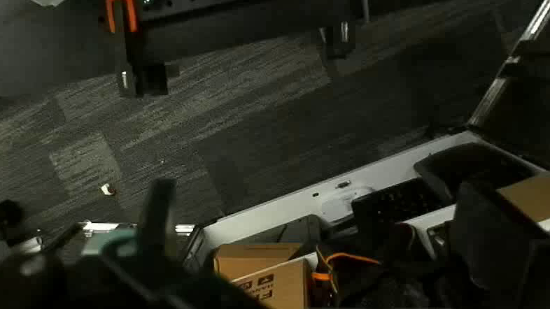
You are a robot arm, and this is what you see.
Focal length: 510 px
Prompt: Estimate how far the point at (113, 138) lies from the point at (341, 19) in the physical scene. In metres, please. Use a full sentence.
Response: Going straight from the point at (341, 19) to the point at (113, 138) covers 1.40 metres.

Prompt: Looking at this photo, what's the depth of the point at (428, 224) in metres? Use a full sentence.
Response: The point at (428, 224) sits 1.10 metres from the camera.

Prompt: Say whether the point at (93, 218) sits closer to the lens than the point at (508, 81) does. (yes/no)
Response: no

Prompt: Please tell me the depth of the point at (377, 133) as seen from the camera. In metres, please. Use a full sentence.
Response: The distance from the camera to the point at (377, 133) comes out to 1.74 metres.

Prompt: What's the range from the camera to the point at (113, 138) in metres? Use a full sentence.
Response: Along the camera's viewing axis, the point at (113, 138) is 1.79 metres out.

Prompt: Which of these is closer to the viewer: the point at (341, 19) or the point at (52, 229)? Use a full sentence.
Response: Of the point at (341, 19) and the point at (52, 229), the one in front from the camera's view is the point at (341, 19).

